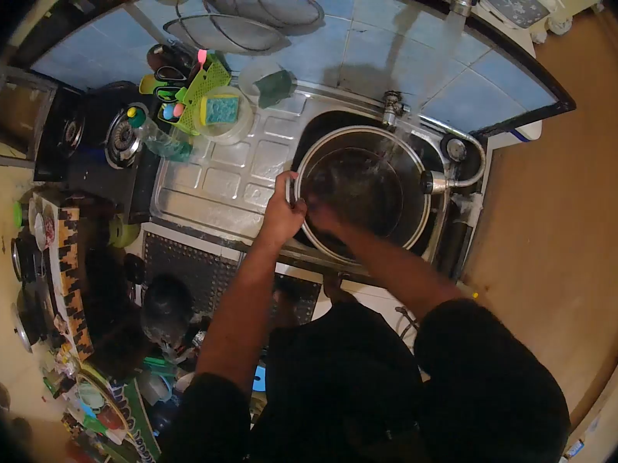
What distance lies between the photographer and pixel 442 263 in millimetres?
502

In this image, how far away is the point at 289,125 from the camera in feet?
1.733

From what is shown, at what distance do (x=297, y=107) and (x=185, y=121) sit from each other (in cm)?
26.4

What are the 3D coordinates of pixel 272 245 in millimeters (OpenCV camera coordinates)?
(-61, 23, 401)

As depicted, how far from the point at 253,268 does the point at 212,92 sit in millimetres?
402

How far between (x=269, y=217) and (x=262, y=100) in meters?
0.252

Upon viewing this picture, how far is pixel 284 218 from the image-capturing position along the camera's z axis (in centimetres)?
41.4

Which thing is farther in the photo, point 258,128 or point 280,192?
point 258,128

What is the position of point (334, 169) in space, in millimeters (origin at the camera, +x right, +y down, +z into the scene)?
(73, -177, 662)

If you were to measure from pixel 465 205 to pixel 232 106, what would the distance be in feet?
1.892

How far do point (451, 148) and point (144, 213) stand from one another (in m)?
0.802

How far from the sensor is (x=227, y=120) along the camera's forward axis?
499mm

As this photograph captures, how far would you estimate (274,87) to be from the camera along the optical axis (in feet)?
1.385

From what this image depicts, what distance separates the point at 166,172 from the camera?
52.5 centimetres

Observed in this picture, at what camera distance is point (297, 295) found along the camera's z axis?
1272 millimetres

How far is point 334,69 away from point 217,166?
1.149ft

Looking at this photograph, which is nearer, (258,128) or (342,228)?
(342,228)

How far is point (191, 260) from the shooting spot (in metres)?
1.283

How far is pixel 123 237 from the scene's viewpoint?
44.92 inches

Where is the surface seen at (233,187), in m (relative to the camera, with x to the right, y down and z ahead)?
(-0.180, -0.105, 0.541)
